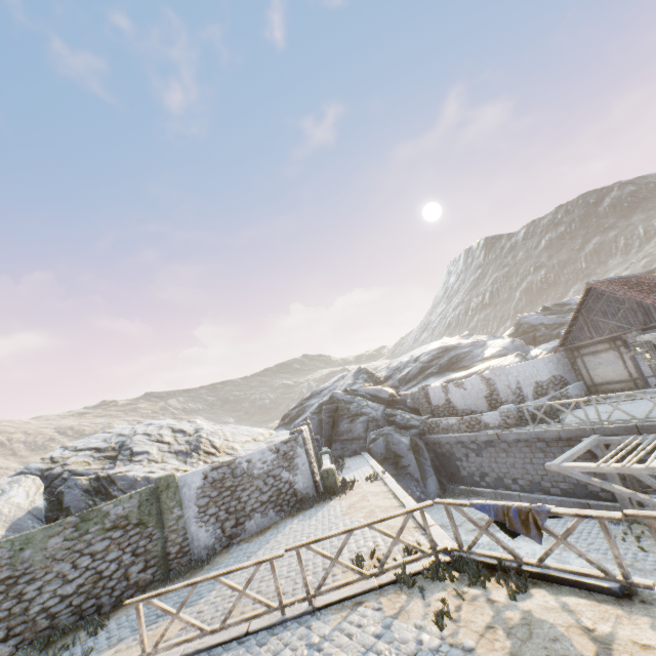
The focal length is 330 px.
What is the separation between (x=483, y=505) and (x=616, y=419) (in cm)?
1010

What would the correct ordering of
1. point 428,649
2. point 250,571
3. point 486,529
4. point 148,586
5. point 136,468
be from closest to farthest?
point 428,649, point 486,529, point 250,571, point 148,586, point 136,468

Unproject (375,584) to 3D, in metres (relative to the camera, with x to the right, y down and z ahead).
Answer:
(1.02, 5.50, 7.03)

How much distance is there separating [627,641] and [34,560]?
13626 millimetres

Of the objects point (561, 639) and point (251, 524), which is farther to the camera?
point (251, 524)

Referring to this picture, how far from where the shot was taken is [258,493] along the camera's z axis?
13562 millimetres

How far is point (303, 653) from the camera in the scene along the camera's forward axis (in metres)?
5.76

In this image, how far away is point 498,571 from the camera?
6.00m

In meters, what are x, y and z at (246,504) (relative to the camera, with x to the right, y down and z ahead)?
(-3.26, 7.08, 13.14)

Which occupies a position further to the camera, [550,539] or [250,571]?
[550,539]

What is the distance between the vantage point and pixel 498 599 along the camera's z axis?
565 cm

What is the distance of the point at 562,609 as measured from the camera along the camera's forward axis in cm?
505

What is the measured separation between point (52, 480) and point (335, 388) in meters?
21.7

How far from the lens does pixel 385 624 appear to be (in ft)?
19.2

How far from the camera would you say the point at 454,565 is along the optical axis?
6742mm

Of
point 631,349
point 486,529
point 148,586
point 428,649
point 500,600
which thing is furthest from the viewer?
point 631,349

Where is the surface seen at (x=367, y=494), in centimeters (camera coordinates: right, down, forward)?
(162, 684, 1347)

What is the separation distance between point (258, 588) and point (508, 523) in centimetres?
646

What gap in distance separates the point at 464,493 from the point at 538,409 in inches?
249

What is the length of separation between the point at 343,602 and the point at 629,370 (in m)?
18.6

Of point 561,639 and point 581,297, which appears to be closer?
point 561,639

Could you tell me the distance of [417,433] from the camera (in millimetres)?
22344

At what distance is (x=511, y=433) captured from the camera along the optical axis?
16.5 m
